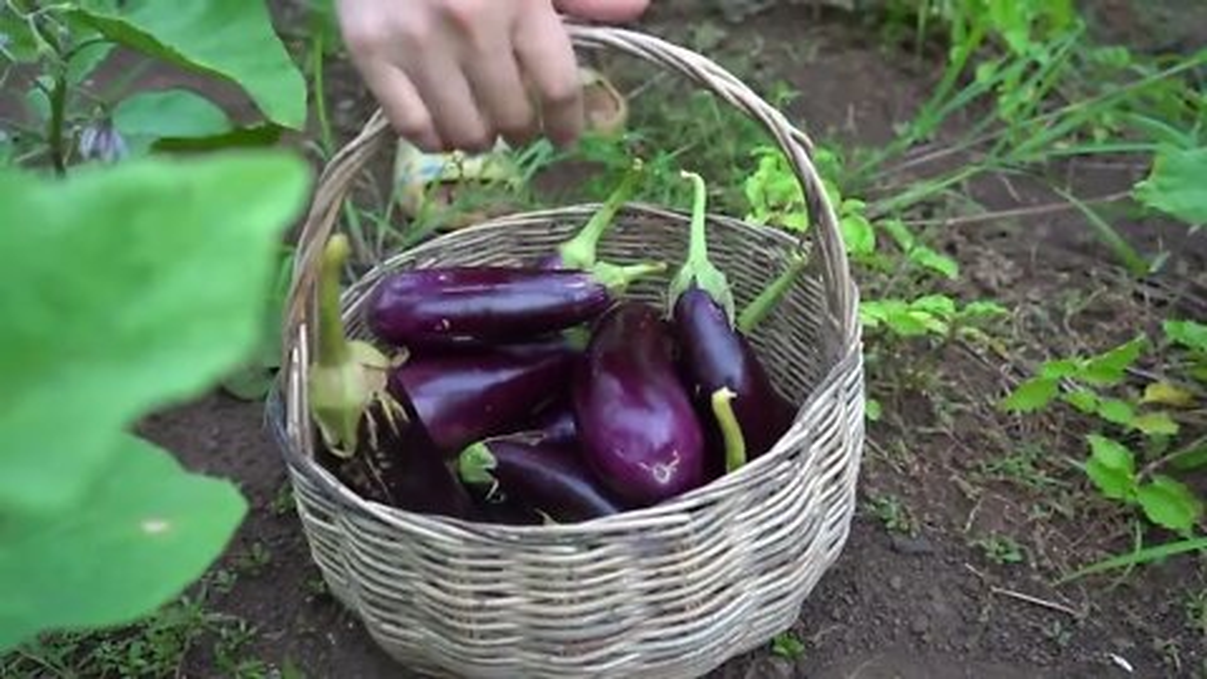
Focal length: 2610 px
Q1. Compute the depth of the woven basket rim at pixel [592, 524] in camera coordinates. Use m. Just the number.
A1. 1.289

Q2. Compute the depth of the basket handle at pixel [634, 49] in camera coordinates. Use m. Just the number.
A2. 1.348

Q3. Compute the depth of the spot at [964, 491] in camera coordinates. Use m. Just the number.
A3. 1.591

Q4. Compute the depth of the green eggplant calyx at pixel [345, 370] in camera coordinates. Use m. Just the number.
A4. 1.367

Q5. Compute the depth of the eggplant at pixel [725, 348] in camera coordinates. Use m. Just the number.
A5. 1.437

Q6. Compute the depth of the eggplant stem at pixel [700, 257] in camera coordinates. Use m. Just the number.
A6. 1.477

